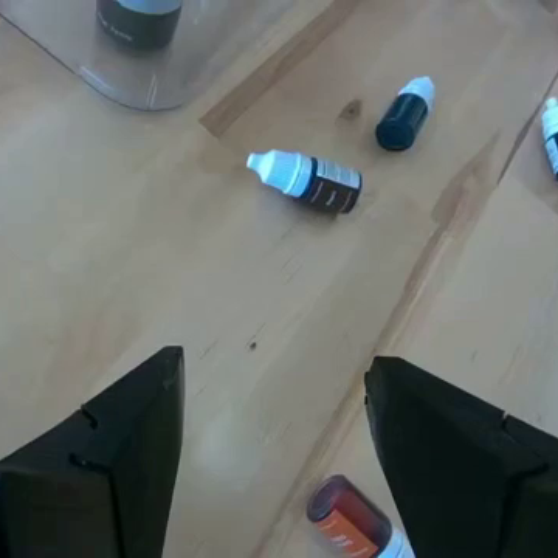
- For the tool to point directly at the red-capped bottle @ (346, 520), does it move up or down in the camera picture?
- Down
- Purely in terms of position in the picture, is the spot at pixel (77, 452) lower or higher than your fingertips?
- Lower
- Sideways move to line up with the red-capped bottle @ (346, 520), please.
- Right 2.6 cm
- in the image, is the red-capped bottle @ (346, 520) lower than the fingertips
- Yes
